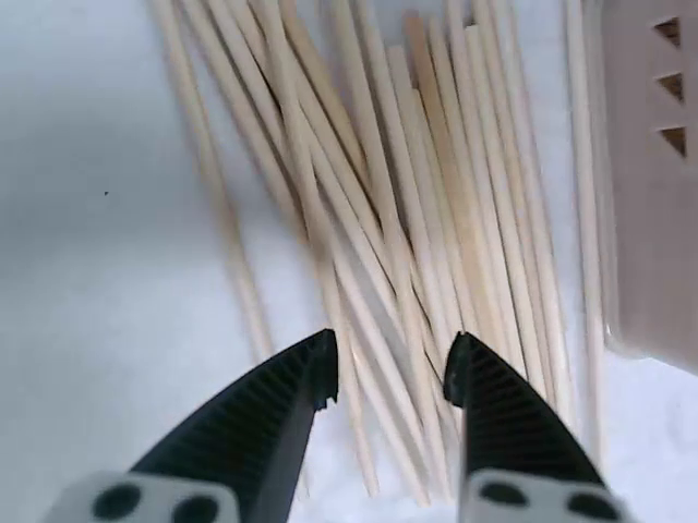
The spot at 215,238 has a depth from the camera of 152 mm.
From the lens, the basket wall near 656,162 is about 157 mm away.
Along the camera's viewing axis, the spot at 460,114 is 166 mm out.
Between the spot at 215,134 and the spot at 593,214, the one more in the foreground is the spot at 215,134.
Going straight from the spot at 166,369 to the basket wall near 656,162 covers 167 mm.
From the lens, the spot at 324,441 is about 168 mm away.
